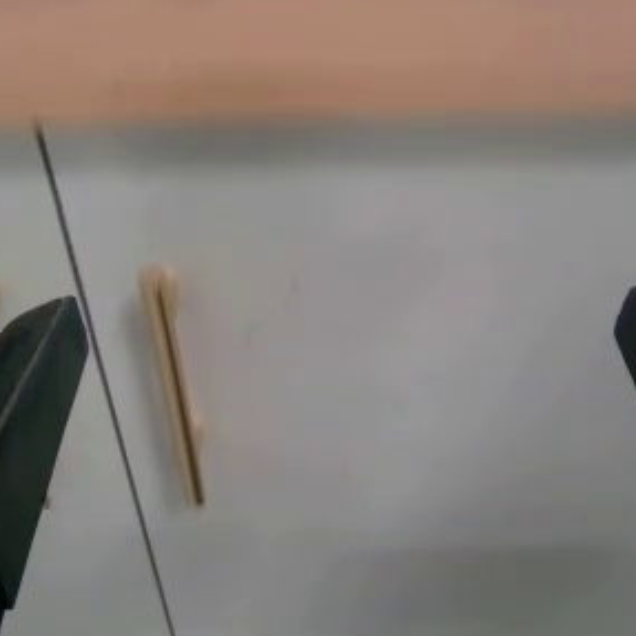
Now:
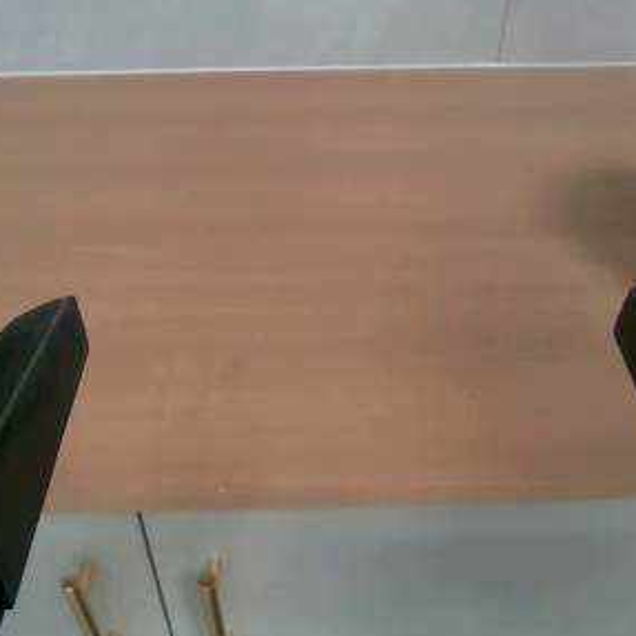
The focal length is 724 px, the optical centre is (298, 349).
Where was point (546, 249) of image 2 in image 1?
out of view
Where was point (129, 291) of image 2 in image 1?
out of view
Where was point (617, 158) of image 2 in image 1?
out of view
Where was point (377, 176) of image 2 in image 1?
out of view
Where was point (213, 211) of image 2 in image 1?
out of view
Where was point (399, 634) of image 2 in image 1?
[431, 419]
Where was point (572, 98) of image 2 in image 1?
out of view
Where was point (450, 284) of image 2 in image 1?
out of view
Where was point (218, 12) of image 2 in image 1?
out of view
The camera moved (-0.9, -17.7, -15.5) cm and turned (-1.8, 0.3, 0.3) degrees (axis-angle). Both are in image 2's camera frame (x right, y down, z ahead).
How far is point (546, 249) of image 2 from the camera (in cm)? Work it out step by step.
Same point in image 1: out of view, so can't triangulate
Depth ≈ 53.5 cm
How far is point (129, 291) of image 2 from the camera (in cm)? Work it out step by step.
Same point in image 1: out of view, so can't triangulate
Depth ≈ 49.6 cm
